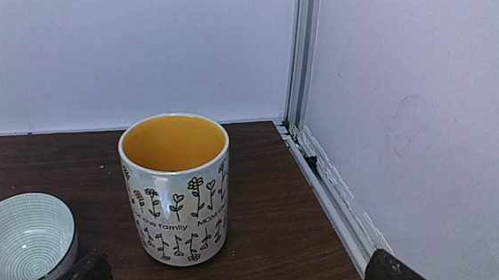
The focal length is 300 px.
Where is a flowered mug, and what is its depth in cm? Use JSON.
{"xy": [173, 155], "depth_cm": 27.4}
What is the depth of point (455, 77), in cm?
20.7
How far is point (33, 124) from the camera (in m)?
0.46
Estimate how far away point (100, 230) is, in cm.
28.4
